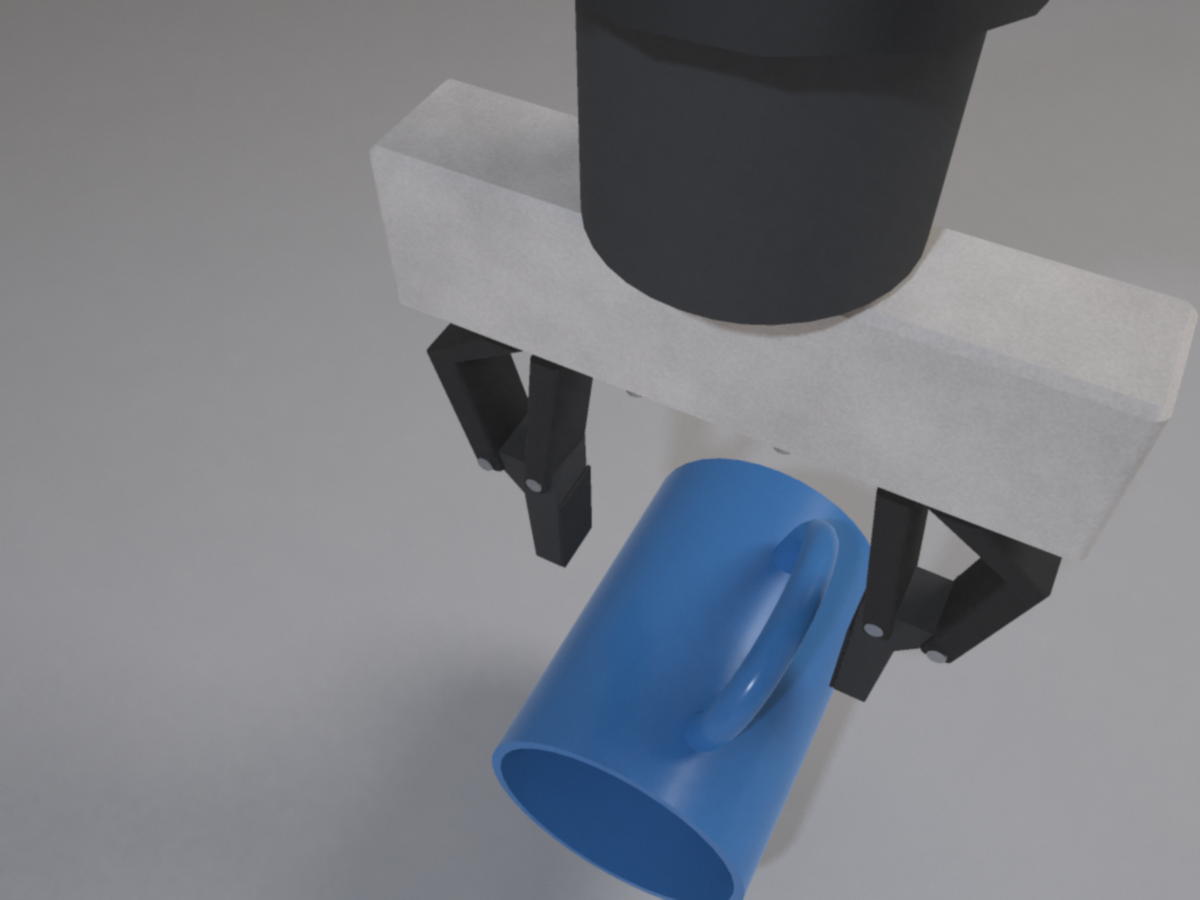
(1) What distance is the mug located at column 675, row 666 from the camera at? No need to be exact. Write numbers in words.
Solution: twelve inches
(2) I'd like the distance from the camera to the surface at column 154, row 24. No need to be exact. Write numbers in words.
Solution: forty-six inches
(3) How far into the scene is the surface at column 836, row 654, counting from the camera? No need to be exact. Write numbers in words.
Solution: thirteen inches
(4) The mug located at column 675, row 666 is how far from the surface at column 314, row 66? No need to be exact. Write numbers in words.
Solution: thirty-six inches
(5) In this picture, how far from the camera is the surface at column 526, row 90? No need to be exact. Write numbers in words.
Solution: thirty-nine inches
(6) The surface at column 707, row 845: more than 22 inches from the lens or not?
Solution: no
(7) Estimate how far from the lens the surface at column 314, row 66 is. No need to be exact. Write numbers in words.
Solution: forty-one inches
